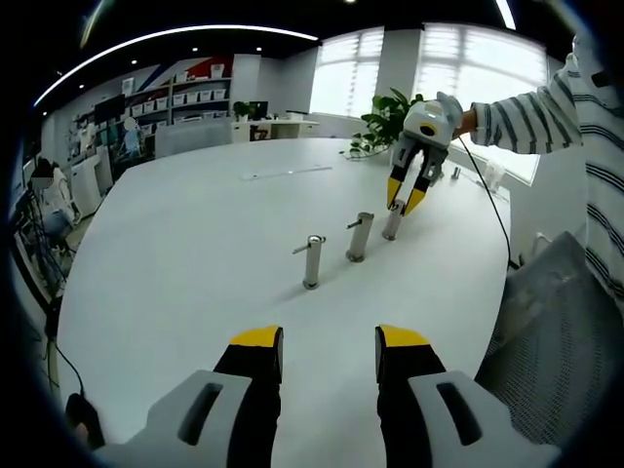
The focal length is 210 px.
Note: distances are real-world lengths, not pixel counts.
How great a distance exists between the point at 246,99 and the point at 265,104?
1.567 m

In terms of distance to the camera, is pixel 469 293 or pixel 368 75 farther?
pixel 368 75

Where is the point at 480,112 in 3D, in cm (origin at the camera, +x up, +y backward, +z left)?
(22.8, -24.2, -27.9)

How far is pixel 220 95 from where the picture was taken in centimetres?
343.6

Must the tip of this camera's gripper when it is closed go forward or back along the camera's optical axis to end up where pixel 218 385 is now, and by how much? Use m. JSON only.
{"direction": "back", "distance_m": 0.066}

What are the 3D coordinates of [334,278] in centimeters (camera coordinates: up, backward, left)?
(-4.8, -24.6, -1.1)

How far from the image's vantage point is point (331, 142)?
3.690 feet

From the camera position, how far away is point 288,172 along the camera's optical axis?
562mm

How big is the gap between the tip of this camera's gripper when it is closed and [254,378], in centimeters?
6.4

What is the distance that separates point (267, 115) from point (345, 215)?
3711mm

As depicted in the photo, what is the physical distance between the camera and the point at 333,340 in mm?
176

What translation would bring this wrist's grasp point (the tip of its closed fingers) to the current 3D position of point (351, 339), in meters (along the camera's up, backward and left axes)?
(-0.038, -0.063, -0.021)

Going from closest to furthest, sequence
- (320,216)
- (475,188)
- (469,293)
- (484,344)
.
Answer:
1. (484,344)
2. (469,293)
3. (320,216)
4. (475,188)

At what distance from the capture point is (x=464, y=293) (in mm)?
240

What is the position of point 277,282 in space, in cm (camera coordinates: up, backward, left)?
(-5.0, -22.8, 5.5)

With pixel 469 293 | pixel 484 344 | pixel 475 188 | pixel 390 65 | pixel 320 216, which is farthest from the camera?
pixel 390 65

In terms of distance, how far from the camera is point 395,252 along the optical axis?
0.304 meters

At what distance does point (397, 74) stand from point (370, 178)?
8.828 feet

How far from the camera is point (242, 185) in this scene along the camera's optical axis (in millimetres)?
450

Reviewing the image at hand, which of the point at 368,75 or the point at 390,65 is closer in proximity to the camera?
the point at 390,65

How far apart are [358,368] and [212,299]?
16.2 centimetres

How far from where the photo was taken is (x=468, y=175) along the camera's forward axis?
1.181m

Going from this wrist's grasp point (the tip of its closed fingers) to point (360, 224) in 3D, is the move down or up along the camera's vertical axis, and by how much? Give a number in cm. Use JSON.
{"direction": "up", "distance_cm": 7.5}

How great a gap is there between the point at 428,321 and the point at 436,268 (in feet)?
0.349

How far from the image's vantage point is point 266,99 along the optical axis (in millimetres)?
4220

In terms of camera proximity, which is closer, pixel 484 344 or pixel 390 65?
pixel 484 344

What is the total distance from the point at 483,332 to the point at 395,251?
0.600 feet
